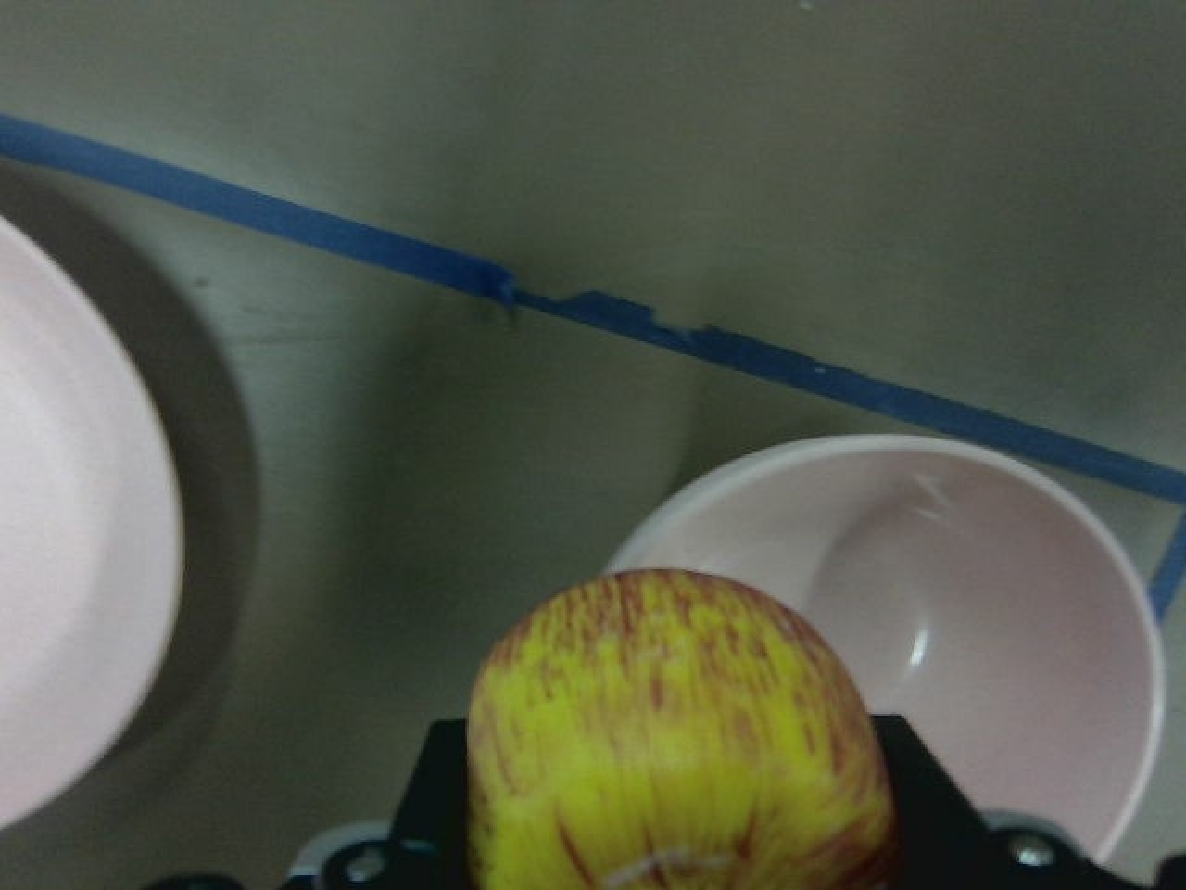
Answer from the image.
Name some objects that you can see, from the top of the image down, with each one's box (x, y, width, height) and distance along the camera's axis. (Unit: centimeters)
1. blue tape: [0, 115, 513, 189], 22.8 cm
2. pink plate: [0, 219, 182, 608], 24.6 cm
3. pink bowl: [610, 436, 554, 422], 26.6 cm

